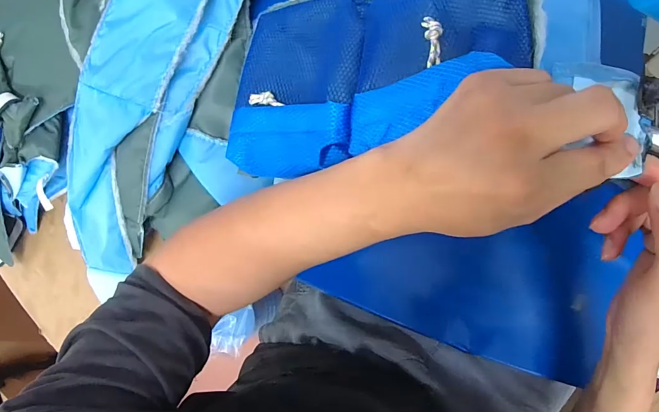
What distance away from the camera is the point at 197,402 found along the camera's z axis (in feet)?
0.981

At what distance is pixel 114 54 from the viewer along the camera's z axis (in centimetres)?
37.2

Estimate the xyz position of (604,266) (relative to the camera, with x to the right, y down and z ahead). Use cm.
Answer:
(25.5, 6.3, 29.5)

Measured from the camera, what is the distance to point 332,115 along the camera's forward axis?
324 millimetres

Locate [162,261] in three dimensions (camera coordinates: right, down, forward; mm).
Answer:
(-136, 47, 295)

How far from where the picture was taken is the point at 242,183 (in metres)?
0.406

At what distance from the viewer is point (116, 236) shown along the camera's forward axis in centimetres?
42.8

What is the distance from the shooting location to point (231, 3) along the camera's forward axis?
0.397m

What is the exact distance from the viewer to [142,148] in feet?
1.311

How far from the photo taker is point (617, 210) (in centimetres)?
17.3

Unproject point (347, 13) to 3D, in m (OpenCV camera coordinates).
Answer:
(0.016, -0.183, 0.338)

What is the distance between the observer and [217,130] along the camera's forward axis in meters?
0.418
